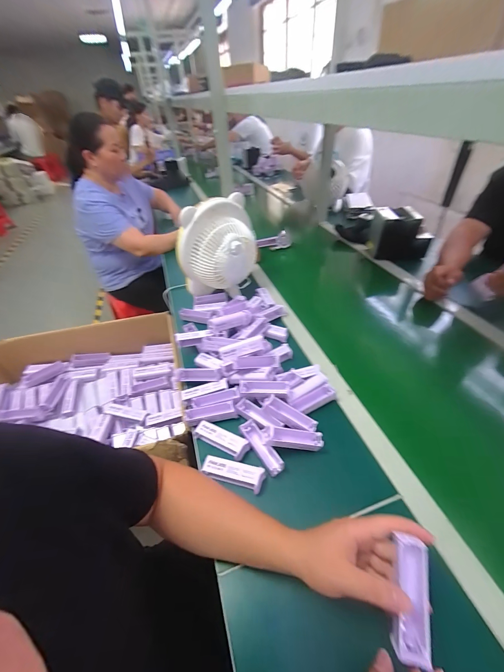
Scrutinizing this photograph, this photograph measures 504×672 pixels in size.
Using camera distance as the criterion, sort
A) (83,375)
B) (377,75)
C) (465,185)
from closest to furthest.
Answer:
(377,75) → (83,375) → (465,185)

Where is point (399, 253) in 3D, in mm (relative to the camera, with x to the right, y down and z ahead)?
(522, -293, 954)

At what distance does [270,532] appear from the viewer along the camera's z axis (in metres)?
0.35

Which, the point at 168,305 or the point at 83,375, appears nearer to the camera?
the point at 83,375

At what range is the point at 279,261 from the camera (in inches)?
43.67

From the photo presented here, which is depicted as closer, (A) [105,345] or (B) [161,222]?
(A) [105,345]

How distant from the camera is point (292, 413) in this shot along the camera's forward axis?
20.03 inches

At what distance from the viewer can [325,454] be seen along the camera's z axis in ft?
1.59

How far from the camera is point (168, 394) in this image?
741 mm

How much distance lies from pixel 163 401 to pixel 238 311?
320 mm

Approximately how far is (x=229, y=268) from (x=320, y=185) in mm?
971

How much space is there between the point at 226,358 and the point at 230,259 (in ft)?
0.98

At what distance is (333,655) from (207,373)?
0.47m

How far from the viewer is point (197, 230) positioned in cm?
71.1

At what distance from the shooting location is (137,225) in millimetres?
1283

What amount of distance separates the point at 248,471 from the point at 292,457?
0.09 meters

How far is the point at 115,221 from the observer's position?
1121 millimetres

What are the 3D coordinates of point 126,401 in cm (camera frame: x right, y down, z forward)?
(-33.9, 17.6, 72.7)

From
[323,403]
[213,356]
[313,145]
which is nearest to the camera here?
[323,403]

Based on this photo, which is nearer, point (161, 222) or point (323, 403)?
point (323, 403)

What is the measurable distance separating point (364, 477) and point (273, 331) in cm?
38.1

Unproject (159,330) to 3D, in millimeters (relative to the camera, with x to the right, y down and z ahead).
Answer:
(-285, -17, 833)

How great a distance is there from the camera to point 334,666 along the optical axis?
12.48 inches
